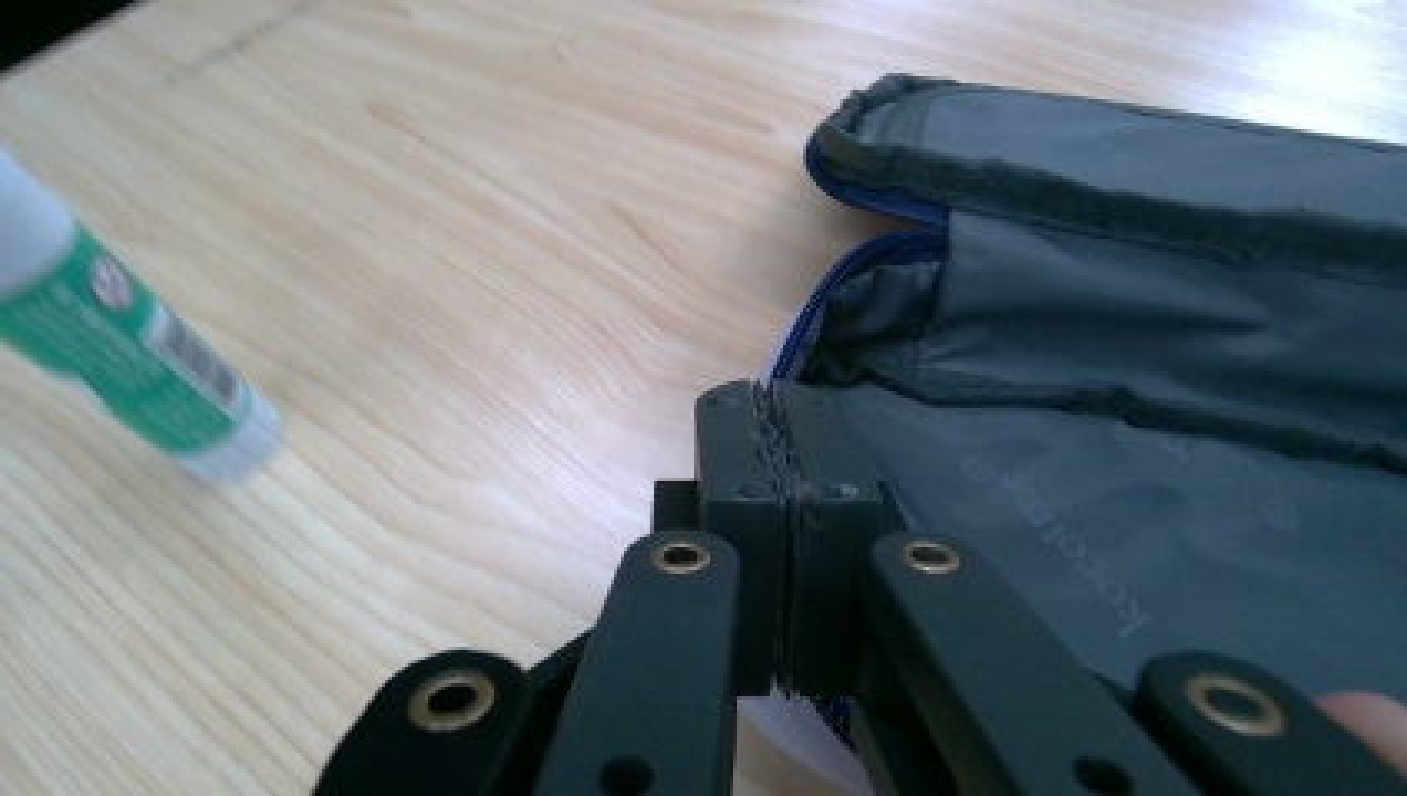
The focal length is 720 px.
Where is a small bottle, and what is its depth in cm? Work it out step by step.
Pixel: (84, 320)
Endpoints: (66, 375), (149, 290)
Span in pixels = √((149 − 66)² + (375 − 290)²) = 119 px
True span ≈ 2.3 cm
Depth = focal length × true span ÷ span in pixels = 720 × 2.3 ÷ 119 = 13.9 cm
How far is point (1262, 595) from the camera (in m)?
0.139
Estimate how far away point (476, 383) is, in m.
0.197
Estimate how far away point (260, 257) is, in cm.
23.1
